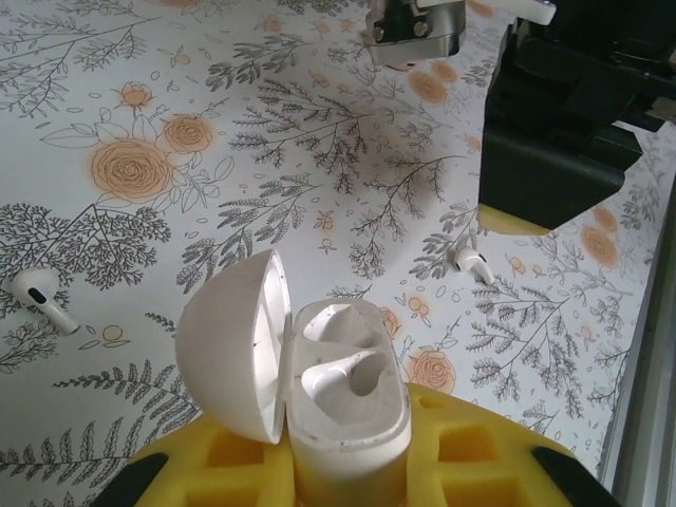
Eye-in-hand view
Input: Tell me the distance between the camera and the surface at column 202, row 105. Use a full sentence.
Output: Seen from the camera, the surface at column 202, row 105 lies at a depth of 25.9 cm.
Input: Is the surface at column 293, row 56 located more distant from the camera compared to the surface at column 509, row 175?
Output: Yes
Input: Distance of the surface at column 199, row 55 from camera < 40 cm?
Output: Yes
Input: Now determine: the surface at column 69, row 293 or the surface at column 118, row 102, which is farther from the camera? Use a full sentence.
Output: Ranking the surface at column 69, row 293 and the surface at column 118, row 102 by depth, the farther comes out as the surface at column 118, row 102.
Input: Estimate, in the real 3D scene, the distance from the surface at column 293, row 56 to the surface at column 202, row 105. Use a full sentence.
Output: A string stretched from the surface at column 293, row 56 to the surface at column 202, row 105 would measure 9.6 cm.
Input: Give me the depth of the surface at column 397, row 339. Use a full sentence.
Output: Relative to the camera, the surface at column 397, row 339 sits at a depth of 23.2 cm.
